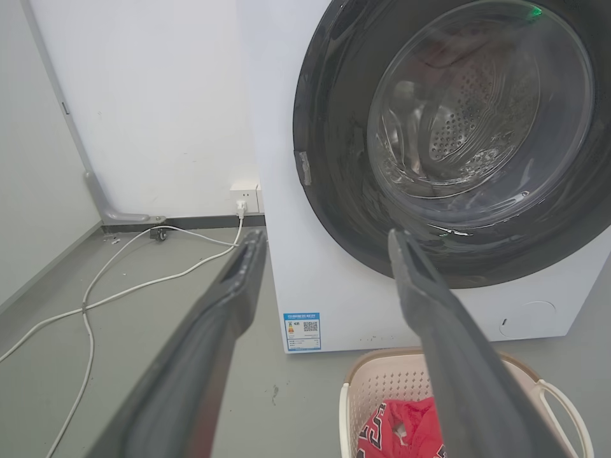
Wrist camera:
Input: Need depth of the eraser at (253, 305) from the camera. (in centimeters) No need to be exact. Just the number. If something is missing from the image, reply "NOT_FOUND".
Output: NOT_FOUND
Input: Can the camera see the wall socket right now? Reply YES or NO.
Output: YES
